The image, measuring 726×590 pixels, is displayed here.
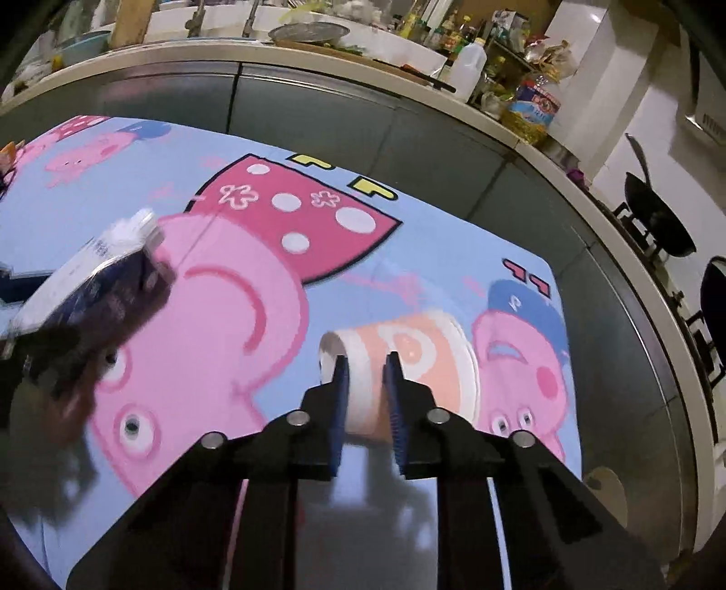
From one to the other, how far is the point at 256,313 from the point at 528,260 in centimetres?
33.7

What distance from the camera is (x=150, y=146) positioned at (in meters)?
0.248

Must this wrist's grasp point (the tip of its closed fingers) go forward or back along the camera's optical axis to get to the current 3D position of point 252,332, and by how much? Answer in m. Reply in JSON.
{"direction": "forward", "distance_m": 0.034}

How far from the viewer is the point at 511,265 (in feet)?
1.011

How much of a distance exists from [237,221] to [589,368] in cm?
64.9

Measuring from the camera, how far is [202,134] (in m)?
0.298

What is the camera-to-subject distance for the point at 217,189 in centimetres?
23.2

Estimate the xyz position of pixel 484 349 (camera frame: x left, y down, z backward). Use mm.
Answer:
(-101, 45, -216)

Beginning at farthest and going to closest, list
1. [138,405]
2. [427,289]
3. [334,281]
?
[427,289], [334,281], [138,405]

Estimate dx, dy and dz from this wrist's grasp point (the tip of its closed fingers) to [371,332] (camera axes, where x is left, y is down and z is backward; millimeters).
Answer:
(-2, -18, -10)

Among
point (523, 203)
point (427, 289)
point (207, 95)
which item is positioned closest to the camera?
point (427, 289)

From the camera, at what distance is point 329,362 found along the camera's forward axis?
154 millimetres

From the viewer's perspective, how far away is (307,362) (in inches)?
6.48

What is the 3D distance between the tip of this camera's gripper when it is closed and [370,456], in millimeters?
56

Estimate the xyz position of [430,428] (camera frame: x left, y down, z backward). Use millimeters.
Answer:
(-19, 39, -75)

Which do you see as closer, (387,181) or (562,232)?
(562,232)

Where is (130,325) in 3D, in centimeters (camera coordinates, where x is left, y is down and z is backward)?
(15.2, 1.9, -13.2)

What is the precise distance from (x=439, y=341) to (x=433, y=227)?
19.3 cm

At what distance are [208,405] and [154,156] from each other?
0.313 metres

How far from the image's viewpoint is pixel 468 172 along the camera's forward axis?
2.393ft

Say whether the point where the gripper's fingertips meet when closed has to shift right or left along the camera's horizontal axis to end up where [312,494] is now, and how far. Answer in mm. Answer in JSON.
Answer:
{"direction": "left", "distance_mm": 29}

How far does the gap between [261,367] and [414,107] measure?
67.8 cm

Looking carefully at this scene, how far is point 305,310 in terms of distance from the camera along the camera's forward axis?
0.609 feet

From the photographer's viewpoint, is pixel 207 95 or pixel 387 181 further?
pixel 387 181

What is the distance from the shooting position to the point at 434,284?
244 mm

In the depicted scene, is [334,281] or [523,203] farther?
[523,203]

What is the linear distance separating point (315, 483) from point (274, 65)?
2.306 feet
